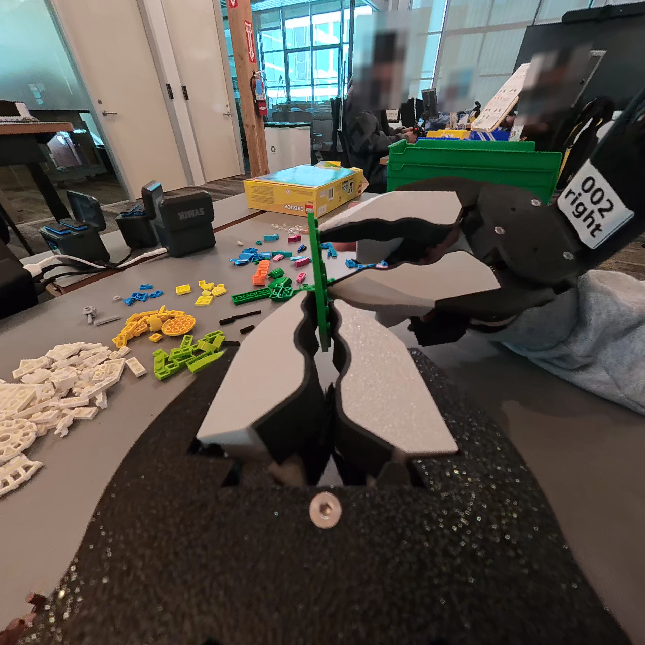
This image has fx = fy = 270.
In this image, the depth of the spot at [348, 438] is roughly 3in.
In this image, the depth of the spot at [351, 426] is roughly 3in.
In this image, the depth of the spot at [352, 437] is roughly 3in.
